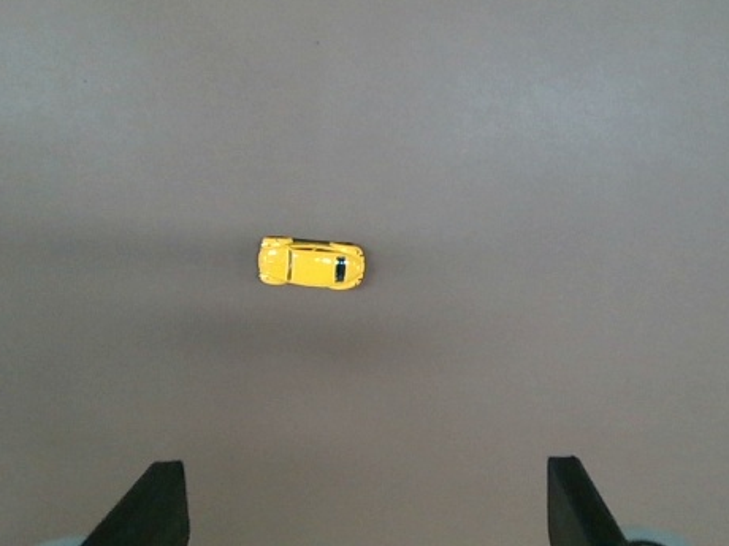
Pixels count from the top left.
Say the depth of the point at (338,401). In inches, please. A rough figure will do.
26 in
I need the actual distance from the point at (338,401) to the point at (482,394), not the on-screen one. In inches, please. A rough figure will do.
6 in
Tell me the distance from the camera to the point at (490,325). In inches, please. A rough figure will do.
24 in
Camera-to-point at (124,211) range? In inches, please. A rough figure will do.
26 in
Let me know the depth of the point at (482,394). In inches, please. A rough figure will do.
25 in
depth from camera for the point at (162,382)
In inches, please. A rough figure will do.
27 in
